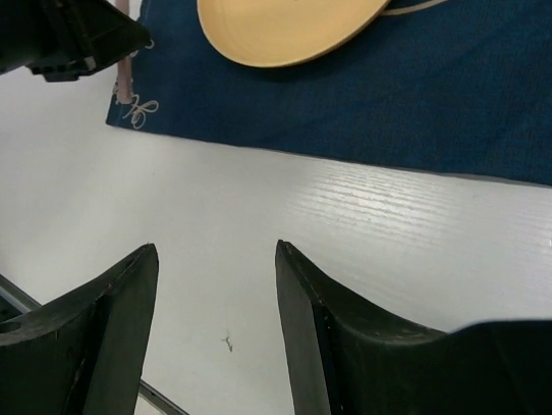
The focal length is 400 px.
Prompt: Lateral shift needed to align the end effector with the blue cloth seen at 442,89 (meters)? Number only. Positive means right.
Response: +0.149

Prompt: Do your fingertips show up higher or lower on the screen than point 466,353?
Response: higher

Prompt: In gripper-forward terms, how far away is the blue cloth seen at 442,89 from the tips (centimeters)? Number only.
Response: 14.8

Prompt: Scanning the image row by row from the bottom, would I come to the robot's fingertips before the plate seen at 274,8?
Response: yes

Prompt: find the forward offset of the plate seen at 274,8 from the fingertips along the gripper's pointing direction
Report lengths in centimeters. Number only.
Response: 27.5

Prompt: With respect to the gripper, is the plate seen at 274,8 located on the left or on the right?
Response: right

